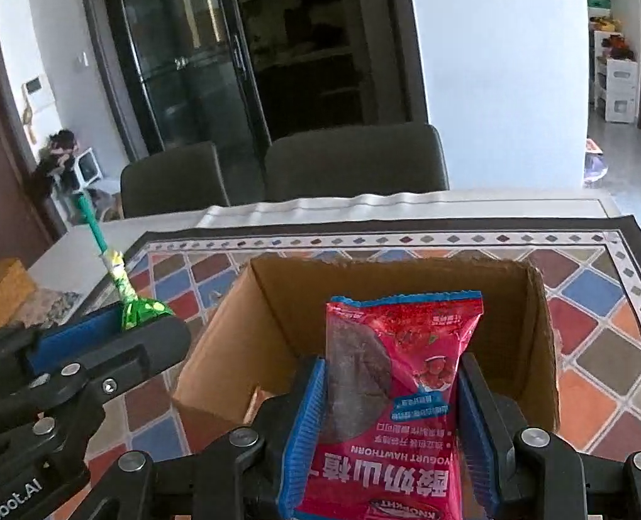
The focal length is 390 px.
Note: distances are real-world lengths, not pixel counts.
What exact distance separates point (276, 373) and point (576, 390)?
288mm

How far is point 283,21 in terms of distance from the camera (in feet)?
10.080

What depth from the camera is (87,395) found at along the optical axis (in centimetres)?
8.8

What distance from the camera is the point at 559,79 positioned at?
1.029m

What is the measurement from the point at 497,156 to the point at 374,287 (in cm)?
122.0

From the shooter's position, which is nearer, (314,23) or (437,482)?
(437,482)

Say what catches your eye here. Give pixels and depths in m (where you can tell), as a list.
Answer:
- box (540, 330)
- hawthorn packet (402, 393): 0.101 m

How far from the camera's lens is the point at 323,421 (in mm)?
105

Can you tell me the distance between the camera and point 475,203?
596mm

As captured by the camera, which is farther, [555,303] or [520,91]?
[520,91]

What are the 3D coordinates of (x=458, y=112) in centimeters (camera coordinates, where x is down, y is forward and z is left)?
(-52.6, 123.1, -47.1)

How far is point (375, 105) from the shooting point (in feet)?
5.095

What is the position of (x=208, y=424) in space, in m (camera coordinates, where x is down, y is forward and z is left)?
(0.100, 0.220, 0.073)

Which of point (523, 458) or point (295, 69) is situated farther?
point (295, 69)

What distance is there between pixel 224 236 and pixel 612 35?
3.606m

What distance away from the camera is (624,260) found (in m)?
0.398

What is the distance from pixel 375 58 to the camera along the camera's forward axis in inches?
54.88

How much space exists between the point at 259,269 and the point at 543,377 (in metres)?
0.233
